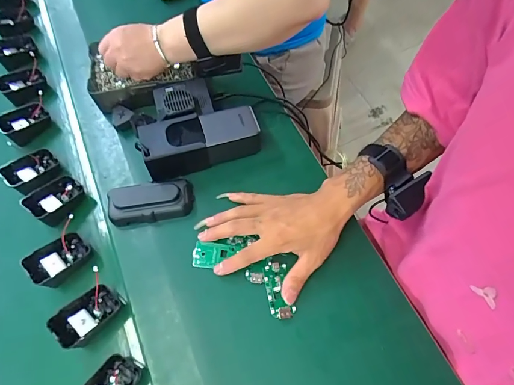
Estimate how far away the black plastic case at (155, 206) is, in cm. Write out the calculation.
Endpoints: (107, 208), (194, 196)
Real span ≈ 11.4 cm
Span in the image = √((194 − 107)² + (208 − 196)²) = 88 px
Focal length ≈ 350 px
Depth = focal length × real span / span in the image = 350 × 11.4 / 88 = 45.3 cm
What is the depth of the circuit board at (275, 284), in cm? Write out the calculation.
Endpoints: (270, 259), (283, 319)
Real span ≈ 7.3 cm
Span in the image = √((283 − 270)² + (319 − 259)²) = 61 px
Depth = focal length × real span / span in the image = 350 × 7.3 / 61 = 41.9 cm
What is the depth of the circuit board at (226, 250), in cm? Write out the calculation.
Endpoints: (194, 248), (257, 239)
Real span ≈ 7.8 cm
Span in the image = √((257 − 194)² + (248 − 239)²) = 64 px
Depth = focal length × real span / span in the image = 350 × 7.8 / 64 = 42.7 cm
